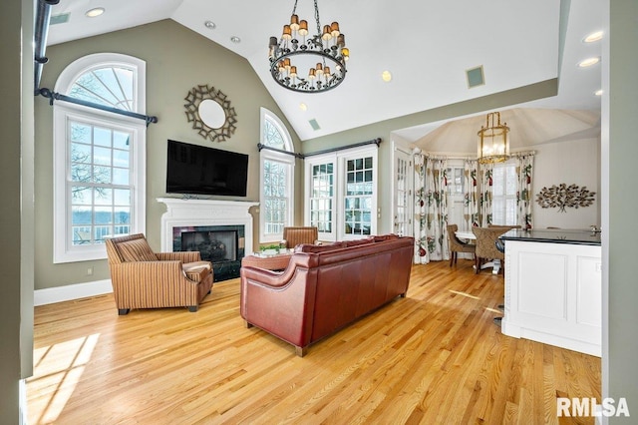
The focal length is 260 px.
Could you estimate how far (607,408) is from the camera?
1129mm

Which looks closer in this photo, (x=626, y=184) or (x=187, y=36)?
(x=626, y=184)

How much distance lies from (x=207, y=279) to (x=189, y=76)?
3.64m

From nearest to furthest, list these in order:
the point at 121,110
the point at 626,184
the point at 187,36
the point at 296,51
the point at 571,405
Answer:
the point at 626,184 < the point at 571,405 < the point at 296,51 < the point at 121,110 < the point at 187,36

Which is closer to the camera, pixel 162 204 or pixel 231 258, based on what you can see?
pixel 162 204

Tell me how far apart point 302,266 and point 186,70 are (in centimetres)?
449

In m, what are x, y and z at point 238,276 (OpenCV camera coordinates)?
(-1.53, 1.23, 5.00)

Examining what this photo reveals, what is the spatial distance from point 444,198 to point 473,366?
5168mm

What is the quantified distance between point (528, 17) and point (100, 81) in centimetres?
591

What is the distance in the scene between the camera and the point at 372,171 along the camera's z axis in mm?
5543

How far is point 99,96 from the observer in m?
3.91

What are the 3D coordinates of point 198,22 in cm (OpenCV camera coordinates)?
(-208, -329, 454)

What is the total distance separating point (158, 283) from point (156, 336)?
0.68 m

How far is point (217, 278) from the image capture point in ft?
15.4

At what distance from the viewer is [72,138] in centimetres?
360

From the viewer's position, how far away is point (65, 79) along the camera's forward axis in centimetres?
350

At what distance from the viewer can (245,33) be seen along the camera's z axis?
15.7ft

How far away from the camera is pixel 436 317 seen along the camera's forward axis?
300 centimetres

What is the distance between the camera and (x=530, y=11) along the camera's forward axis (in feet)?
10.4

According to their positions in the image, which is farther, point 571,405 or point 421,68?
point 421,68

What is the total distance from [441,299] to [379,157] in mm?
3008

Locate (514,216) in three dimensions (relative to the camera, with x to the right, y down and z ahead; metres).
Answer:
(4.54, 0.10, 6.07)

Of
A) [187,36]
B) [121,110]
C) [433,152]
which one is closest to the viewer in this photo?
[121,110]
